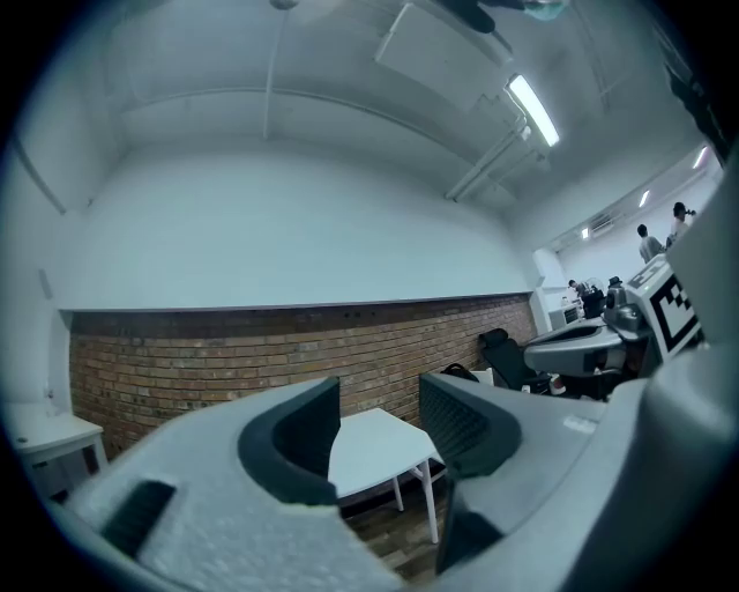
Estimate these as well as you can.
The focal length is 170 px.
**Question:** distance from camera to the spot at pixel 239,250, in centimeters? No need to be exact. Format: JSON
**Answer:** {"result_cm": 85}

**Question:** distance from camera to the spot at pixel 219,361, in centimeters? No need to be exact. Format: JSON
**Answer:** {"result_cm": 74}

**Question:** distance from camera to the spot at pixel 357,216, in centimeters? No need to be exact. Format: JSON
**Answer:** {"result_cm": 127}

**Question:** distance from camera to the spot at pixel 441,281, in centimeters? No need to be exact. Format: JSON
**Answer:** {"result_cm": 142}

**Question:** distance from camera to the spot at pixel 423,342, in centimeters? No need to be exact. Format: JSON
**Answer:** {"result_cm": 131}

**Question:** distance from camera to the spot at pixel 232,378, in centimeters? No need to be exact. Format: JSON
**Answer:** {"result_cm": 74}

